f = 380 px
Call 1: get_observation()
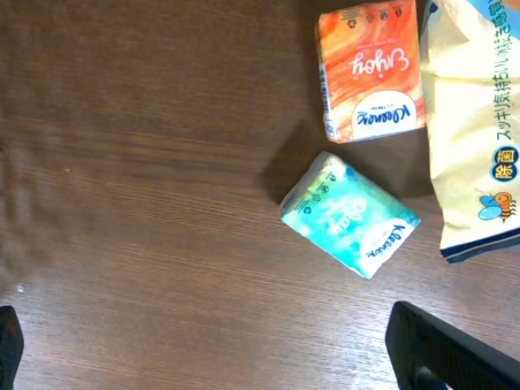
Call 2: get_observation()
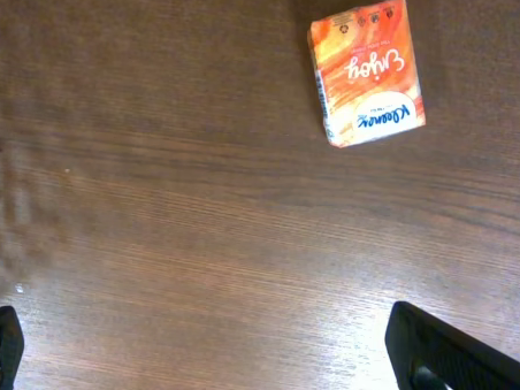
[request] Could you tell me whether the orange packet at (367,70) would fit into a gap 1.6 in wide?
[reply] nope
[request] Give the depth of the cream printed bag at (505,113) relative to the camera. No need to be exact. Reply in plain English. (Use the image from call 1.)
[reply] 8 in.
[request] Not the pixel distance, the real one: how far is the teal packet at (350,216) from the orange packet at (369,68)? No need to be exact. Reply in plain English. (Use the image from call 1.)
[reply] ~4 in
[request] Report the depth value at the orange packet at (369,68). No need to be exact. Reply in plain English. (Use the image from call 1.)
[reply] Roughly 8 in from the viewpoint.
